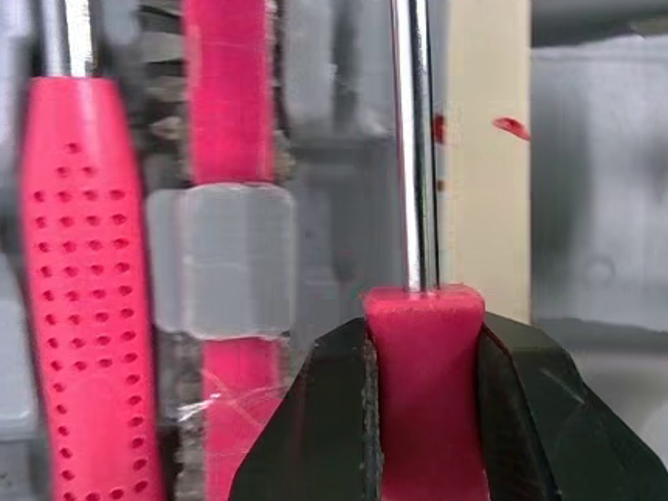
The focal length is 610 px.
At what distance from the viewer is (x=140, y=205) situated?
11.9cm

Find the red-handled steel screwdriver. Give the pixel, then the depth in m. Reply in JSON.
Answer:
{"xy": [411, 135], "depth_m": 0.092}

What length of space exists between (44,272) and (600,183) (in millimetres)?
899

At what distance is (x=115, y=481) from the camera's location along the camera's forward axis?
121 mm

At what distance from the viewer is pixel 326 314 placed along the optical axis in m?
0.134

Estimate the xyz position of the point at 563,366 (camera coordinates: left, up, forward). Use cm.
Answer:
(-2.9, -1.4, 7.3)

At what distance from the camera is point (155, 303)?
123 mm

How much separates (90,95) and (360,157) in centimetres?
5.3

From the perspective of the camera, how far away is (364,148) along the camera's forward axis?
12.9 cm

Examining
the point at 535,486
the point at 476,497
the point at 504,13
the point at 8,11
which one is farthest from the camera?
the point at 504,13

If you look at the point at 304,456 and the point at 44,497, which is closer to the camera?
the point at 304,456

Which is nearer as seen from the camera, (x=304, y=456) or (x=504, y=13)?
(x=304, y=456)

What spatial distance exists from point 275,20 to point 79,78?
3.8 centimetres

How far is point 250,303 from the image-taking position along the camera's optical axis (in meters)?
0.122

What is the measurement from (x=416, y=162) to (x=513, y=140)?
0.219 ft

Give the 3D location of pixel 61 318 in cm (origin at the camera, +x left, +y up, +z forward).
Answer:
(5.0, -1.3, 11.5)

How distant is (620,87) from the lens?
2.862 ft

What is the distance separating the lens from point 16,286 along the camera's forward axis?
121 millimetres
